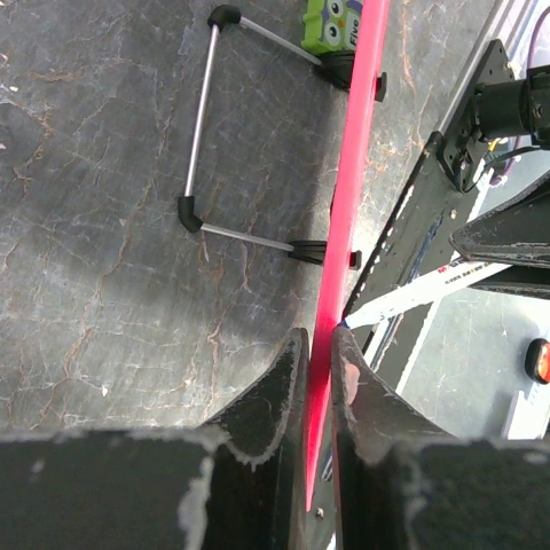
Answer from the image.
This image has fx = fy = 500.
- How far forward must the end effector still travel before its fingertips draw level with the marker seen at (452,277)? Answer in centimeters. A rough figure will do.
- About 3 centimeters
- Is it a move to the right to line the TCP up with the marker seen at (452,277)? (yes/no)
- Yes
